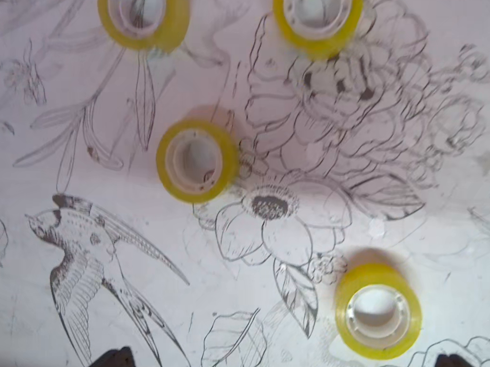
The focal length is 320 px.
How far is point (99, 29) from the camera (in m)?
0.203
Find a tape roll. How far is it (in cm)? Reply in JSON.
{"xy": [377, 306], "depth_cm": 19.7}
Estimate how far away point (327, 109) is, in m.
0.190
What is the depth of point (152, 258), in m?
0.213
